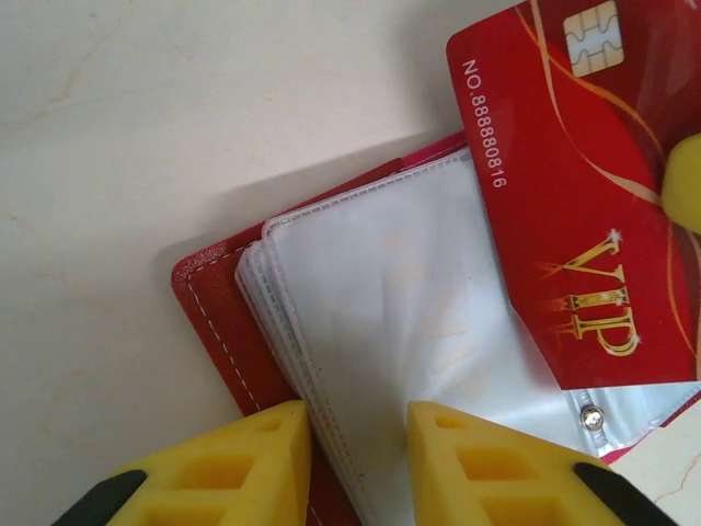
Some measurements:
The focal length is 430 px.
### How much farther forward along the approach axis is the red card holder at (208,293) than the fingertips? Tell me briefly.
Roughly 0.007 meters ahead of the tips.

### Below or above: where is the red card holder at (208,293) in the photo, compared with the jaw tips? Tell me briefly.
The red card holder at (208,293) appears above the jaw tips in the photo.

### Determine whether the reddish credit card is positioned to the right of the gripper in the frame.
yes

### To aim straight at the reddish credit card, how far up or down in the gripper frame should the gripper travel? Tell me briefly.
Nudge it 0.066 meters up.

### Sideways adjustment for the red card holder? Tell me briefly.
Probably 0.031 meters to the left.

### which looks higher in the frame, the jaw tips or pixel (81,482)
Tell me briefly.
The jaw tips are higher in the frame.

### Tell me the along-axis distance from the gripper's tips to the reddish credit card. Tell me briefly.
Roughly 0.019 meters.

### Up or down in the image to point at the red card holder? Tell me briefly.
Up.

